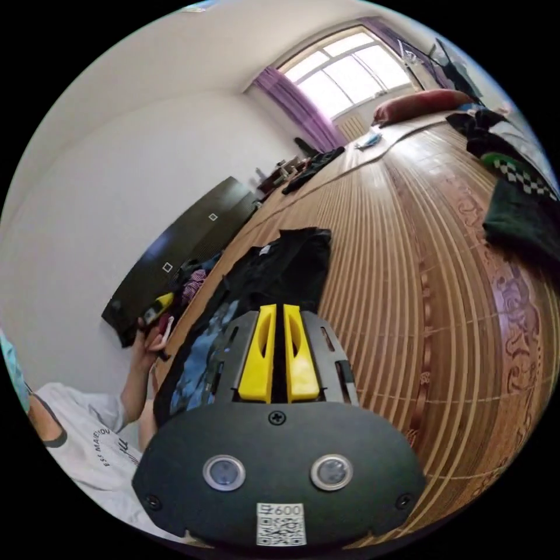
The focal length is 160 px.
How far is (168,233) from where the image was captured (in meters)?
2.128

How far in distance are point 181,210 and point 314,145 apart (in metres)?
5.070

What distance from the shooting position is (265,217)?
1559mm

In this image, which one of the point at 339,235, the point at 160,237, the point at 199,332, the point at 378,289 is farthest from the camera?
the point at 160,237

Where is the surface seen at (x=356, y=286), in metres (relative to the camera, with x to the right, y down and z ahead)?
(0.178, -0.005, 0.342)

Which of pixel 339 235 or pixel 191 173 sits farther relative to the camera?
pixel 191 173

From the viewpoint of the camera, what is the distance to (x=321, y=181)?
3.464 ft

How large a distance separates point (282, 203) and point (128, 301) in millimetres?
2324

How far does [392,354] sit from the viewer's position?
0.209 m

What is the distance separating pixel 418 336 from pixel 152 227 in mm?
2960

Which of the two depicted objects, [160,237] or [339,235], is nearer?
[339,235]

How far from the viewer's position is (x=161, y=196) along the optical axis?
207.4 centimetres

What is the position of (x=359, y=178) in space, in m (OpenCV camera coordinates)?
(0.412, -0.549, 0.658)

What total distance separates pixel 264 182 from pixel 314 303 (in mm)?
3645

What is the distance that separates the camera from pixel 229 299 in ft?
2.708

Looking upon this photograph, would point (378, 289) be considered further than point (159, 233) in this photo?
No

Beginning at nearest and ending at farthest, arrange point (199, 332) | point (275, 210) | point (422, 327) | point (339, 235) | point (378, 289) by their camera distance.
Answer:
point (422, 327), point (378, 289), point (339, 235), point (199, 332), point (275, 210)

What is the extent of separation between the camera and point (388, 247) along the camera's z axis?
331 mm

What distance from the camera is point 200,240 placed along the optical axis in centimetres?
241.1

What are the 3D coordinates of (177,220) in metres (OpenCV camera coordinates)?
(-1.586, -1.072, 2.221)

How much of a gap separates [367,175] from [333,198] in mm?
213

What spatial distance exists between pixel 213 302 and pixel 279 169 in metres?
3.209

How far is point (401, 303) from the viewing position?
0.801 feet
